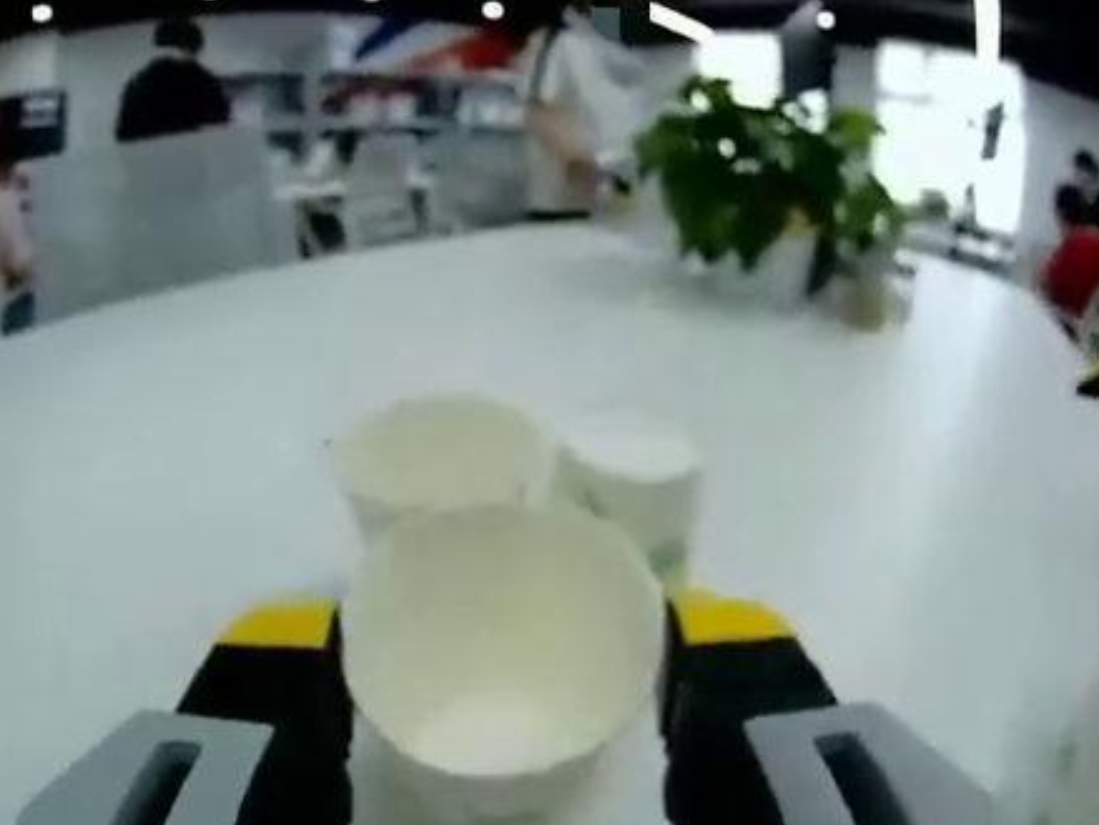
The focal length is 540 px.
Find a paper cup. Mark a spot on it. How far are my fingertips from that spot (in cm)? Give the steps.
Where the fingertips would meet: pixel (476, 576), depth ≈ 12.4 cm
Paper cup: pixel (430, 455), depth ≈ 19.0 cm
Forward = object depth − fingertip depth = 19.0 − 12.4 = 6.6 cm
Right of the fingertips ≈ -1.8 cm
Down from the fingertips ≈ -2.0 cm
Total distance = √(forward² + right² + down²) = √(6.6² + (-1.8)² + (-2.0)²) = 7.1 cm
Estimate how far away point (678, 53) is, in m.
5.01
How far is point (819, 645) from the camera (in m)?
0.18
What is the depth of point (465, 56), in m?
5.19
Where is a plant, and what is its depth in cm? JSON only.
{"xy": [748, 174], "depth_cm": 54.0}
